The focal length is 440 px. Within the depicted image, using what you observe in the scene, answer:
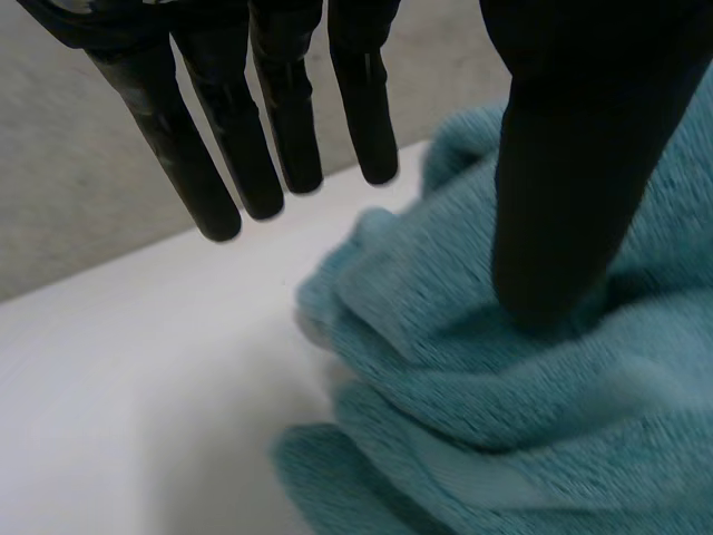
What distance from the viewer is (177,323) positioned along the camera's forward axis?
38.2 cm

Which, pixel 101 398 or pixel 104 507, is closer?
pixel 104 507

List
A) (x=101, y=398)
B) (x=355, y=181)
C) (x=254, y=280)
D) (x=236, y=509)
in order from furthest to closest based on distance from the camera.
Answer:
(x=355, y=181)
(x=254, y=280)
(x=101, y=398)
(x=236, y=509)

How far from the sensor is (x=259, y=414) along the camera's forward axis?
26.8 centimetres

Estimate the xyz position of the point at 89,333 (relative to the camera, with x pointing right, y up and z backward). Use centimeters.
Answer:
(-24.5, -5.7, -39.7)

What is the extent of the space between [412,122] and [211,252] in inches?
16.29

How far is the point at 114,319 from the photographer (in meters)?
0.413

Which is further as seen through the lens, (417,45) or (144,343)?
(417,45)

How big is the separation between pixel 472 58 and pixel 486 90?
0.065m

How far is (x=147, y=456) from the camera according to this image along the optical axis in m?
0.250

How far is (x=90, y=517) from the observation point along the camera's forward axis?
22.1 cm

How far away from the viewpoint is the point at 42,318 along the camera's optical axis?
0.451m

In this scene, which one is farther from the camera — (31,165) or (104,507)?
(31,165)

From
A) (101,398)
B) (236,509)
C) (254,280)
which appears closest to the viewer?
(236,509)

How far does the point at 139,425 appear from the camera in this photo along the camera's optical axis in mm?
275

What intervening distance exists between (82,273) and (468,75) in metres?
0.681

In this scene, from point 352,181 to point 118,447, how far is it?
48.1cm

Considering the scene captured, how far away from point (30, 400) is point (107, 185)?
0.970 ft

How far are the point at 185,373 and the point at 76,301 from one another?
0.241 meters

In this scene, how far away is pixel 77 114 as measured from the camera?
496 millimetres

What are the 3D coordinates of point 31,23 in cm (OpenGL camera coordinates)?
(-34.1, 25.9, -45.6)

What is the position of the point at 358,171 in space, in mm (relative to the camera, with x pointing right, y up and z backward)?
(1, 159, -693)

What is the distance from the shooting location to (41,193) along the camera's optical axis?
1.639ft
